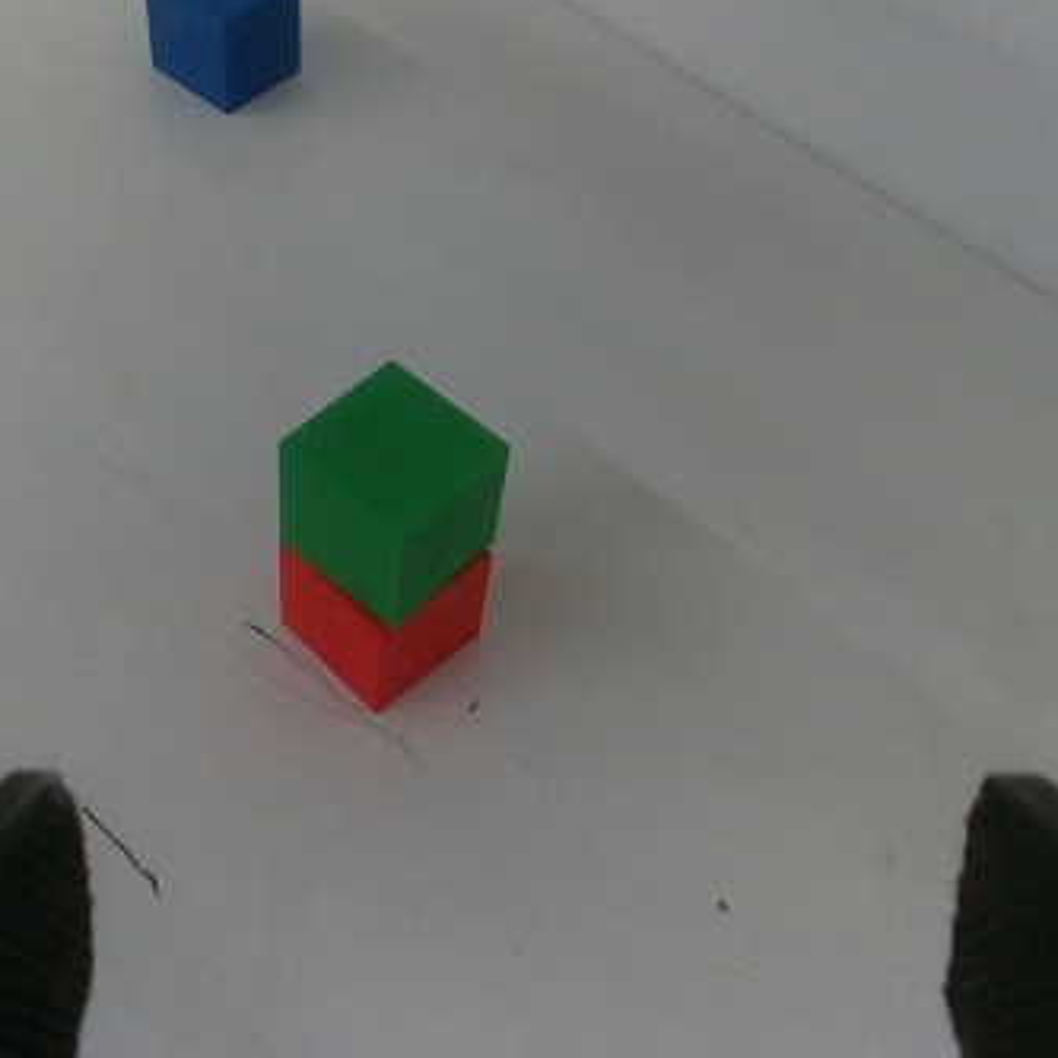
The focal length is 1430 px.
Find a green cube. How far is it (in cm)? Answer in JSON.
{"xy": [395, 465], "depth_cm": 42.4}
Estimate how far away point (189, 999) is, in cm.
42.0
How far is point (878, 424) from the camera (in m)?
0.590
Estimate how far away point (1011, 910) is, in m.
0.109
